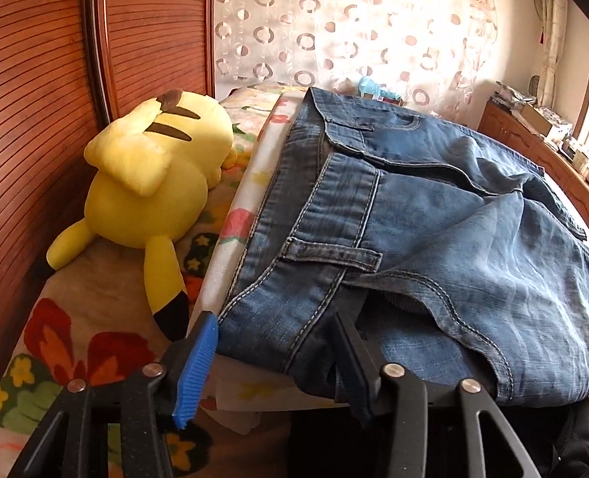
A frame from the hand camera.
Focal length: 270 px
Operator: Next, the distance between pixel (129, 224) and pixel (267, 217). Answer in centimetres.
Robot: 29.9 cm
Operator: How far off is the jeans at pixel (411, 230) from whoever took this picture? Answer in centimetres.
Robot: 16.2 cm
Operator: How far does the camera sit from pixel (267, 217)? Answer in centimetres.
Robot: 18.0 cm
Operator: how far is it pixel (150, 315) to the jeans at pixel (411, 230)
Answer in centimetres.
Robot: 36.2 cm
Operator: Between pixel (240, 173) and pixel (219, 111), how far is it? Answer in centimetres.
Robot: 15.4 cm
